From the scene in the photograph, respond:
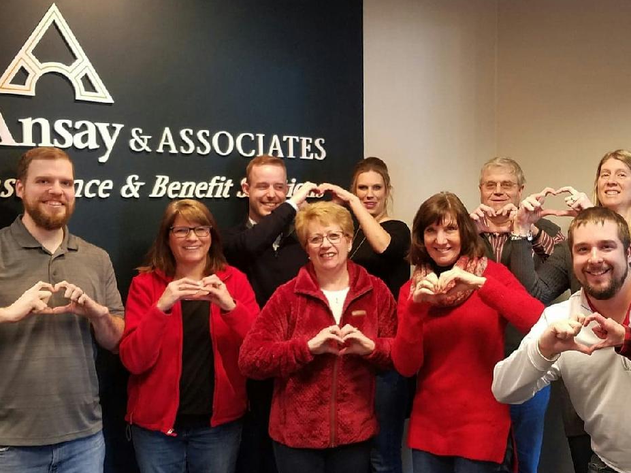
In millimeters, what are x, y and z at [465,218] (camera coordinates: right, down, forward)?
(511, -63, 2590)

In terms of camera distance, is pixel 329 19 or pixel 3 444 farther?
pixel 329 19

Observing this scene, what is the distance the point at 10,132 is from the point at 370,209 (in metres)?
1.43

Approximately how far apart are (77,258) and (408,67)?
6.76 ft

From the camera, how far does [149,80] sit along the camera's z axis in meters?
3.31

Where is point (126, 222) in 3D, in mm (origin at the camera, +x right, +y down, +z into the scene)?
(-778, -56, 3271)

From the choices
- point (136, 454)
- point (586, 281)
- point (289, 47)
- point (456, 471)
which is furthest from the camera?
point (289, 47)

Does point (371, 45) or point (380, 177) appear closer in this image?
point (380, 177)

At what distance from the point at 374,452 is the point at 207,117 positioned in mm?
1621

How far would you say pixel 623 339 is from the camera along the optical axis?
6.40 feet

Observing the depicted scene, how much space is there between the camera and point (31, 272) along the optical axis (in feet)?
8.84

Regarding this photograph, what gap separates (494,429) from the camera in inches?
96.6

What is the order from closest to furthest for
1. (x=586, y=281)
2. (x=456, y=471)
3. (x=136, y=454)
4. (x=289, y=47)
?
(x=586, y=281) → (x=456, y=471) → (x=136, y=454) → (x=289, y=47)

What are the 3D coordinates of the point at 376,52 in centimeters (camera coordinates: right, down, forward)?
(32, -96, 401)

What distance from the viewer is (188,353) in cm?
295

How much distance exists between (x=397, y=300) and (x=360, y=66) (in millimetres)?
1603

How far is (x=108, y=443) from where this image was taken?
3.21m

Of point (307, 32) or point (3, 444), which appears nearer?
point (3, 444)

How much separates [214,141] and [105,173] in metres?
0.52

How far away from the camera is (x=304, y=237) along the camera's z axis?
273cm

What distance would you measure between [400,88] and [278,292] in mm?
1705

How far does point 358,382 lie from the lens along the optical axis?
267 centimetres

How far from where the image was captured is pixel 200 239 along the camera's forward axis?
2.95 meters
